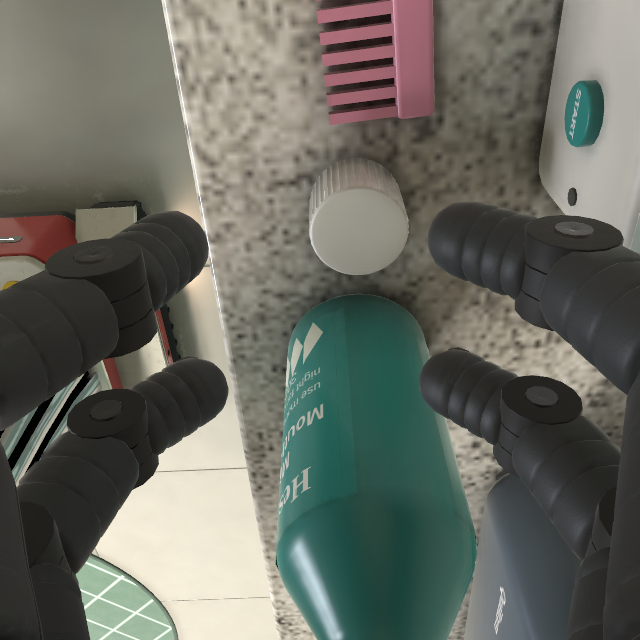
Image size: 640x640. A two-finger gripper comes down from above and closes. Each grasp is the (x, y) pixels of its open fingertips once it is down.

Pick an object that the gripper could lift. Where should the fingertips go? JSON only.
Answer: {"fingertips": [[292, 199], [419, 204]]}

